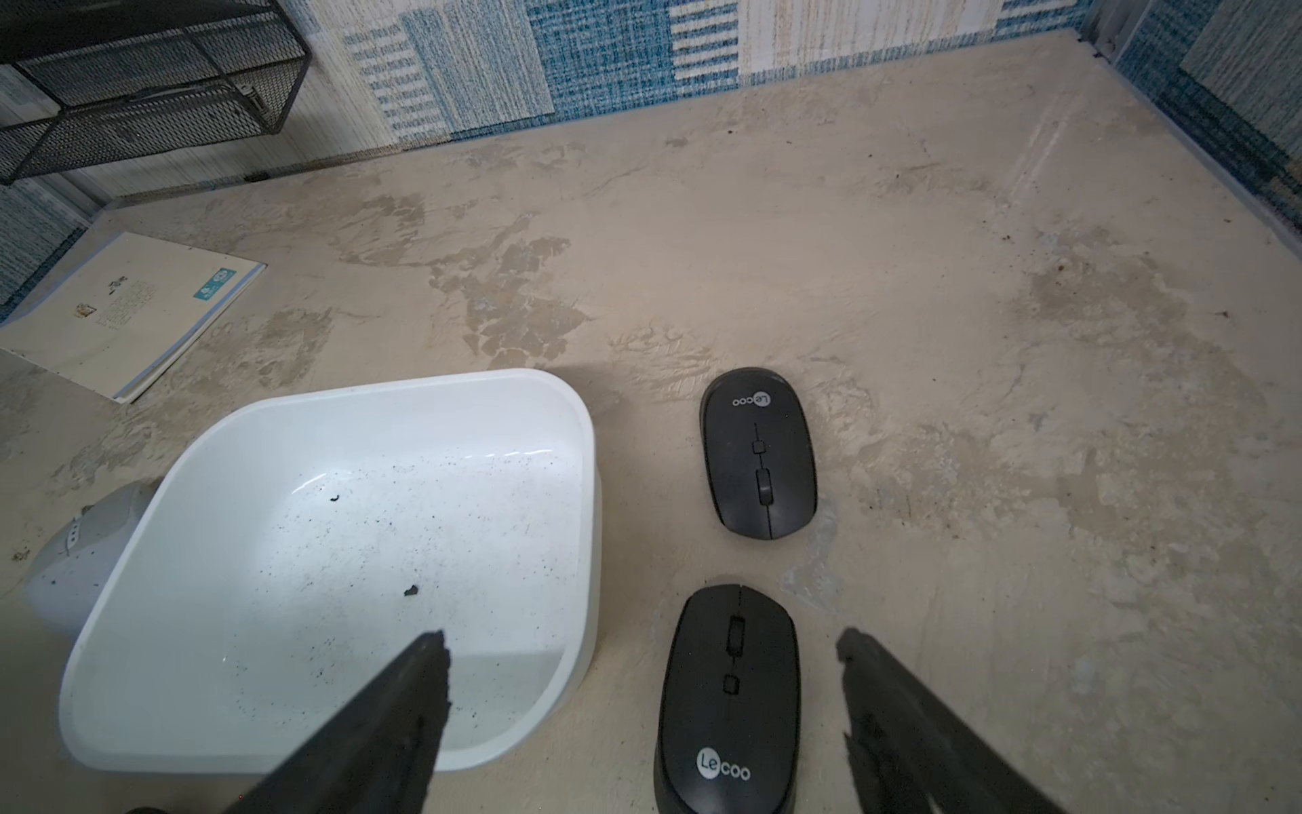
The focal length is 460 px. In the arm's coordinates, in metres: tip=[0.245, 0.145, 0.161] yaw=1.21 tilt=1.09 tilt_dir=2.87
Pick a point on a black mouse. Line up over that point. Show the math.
Black mouse: pixel (730, 702)
Going straight down, the gripper lands at: (695, 708)
Error right in the picture ≈ 0.015 m
Error up in the picture ≈ 0.002 m
Picture right, in the arm's axes = (cos(yaw), sin(yaw)) = (cos(1.21), sin(1.21)) = (0.353, 0.936)
Picture up, in the arm's axes = (-sin(yaw), cos(yaw)) = (-0.936, 0.353)
Move = error right · picture right + error up · picture up = 0.015 · (0.353, 0.936) + 0.002 · (-0.936, 0.353) = (0.003, 0.015) m
New position = tip + move = (0.245, 0.145) + (0.003, 0.015) = (0.248, 0.160) m
Length of the move = √(0.003² + 0.015²) = 0.015 m
Lined up before moving (within 0.02 m)? 0.015 < 0.02, so yes
